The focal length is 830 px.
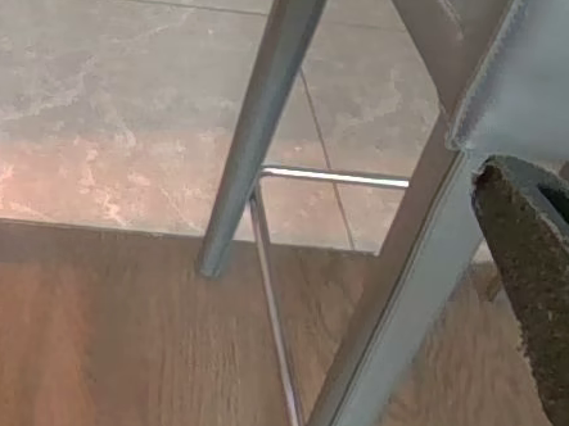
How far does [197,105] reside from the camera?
1279 millimetres

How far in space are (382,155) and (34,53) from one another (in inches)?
22.27

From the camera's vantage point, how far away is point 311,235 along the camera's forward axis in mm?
1131

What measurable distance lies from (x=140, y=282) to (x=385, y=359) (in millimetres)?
529

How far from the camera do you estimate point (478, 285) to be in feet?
3.790

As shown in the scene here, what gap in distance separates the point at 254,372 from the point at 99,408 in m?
0.186

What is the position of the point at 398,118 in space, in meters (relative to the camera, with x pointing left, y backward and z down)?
(-0.173, -1.384, -0.149)

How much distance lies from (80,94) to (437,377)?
2.116 feet

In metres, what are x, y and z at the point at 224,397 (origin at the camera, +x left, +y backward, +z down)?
(0.068, -0.909, 0.202)

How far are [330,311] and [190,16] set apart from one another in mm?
667

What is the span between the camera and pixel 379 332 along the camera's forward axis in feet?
1.642

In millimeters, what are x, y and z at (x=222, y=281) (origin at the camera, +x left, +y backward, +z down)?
(79, -1031, 86)

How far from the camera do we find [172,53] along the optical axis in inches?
53.97

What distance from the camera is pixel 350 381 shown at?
0.538 meters

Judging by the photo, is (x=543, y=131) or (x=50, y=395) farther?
(x=50, y=395)

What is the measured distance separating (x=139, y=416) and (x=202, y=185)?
1.267ft

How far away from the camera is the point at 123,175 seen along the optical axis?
44.23 inches

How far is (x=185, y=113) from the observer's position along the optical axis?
125.5 cm

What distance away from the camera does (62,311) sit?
3.041ft
